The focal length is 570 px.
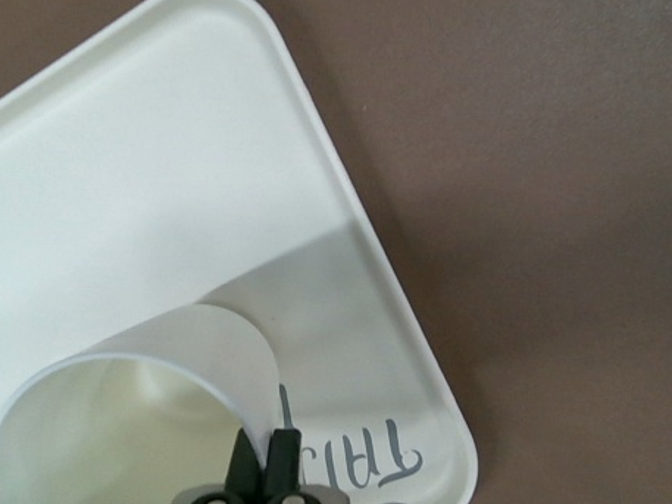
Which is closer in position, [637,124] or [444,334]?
[637,124]

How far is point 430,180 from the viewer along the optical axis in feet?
0.669

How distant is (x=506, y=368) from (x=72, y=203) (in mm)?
181

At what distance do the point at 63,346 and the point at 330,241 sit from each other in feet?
0.417

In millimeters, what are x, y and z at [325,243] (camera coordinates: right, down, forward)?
(-4, -3, 211)

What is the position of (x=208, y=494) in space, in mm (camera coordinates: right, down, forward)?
(-27, 52, 120)

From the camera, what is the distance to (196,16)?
0.203 metres

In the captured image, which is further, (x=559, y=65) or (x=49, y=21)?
(x=49, y=21)

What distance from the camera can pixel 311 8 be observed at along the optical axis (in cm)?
20.1

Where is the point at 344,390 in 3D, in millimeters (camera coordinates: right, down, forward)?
(3, 53, 220)

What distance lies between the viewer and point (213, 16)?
202 millimetres

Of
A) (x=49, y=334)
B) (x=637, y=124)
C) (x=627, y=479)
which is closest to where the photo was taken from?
(x=637, y=124)

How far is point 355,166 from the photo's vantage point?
8.18 inches

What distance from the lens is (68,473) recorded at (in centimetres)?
16.8

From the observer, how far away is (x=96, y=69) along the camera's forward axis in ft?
0.699

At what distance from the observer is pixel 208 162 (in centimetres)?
21.3

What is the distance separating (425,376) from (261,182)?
9.5 centimetres

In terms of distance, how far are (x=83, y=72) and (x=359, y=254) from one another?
12.7 cm

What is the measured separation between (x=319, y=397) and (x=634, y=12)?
17.1 cm

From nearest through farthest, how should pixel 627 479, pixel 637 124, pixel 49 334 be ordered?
pixel 637 124 → pixel 627 479 → pixel 49 334

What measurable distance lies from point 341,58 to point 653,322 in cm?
14.1

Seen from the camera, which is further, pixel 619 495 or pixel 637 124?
pixel 619 495

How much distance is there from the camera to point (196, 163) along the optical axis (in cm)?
21.4
